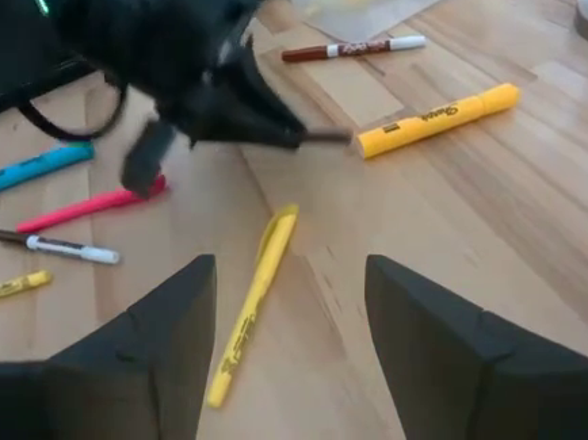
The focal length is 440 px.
Q1. If the robot's other arm moved the pink marker at (115, 198) into line with this gripper, toward which side of the image would it move it?
A1. right

Q2. The yellow marker at (278, 230) stays put; if you carried the pink marker at (115, 198) there, would you move it right or left across the image?
A2. right

